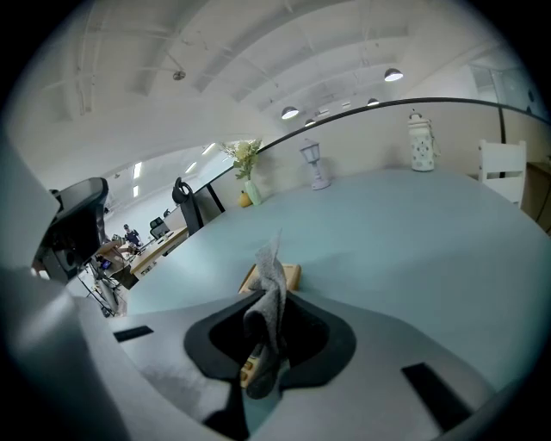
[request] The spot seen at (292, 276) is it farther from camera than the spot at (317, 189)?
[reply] No
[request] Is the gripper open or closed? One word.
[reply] Closed
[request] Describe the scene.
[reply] A gripper with black jaws holds a piece of fabric over a large, pale blue-green table in a bright, white-ceilinged room. A vase of flowers, a lantern-like ornament and a patterned bottle stand along the far edge. Office chairs and a wooden desk are visible in the background on the left.
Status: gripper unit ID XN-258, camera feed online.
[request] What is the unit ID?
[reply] The unit ID is XN-258.
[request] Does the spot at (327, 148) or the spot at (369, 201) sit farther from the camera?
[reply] spot at (327, 148)
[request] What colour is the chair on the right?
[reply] The chair on the right is white.
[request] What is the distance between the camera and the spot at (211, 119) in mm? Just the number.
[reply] 2432
